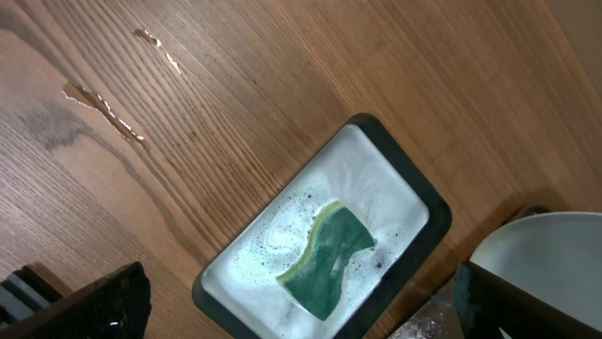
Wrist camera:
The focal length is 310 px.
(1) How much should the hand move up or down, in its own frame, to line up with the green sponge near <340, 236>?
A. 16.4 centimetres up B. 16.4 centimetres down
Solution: B
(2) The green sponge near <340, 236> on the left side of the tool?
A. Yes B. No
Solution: B
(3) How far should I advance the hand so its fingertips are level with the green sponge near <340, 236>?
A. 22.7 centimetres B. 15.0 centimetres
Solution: A
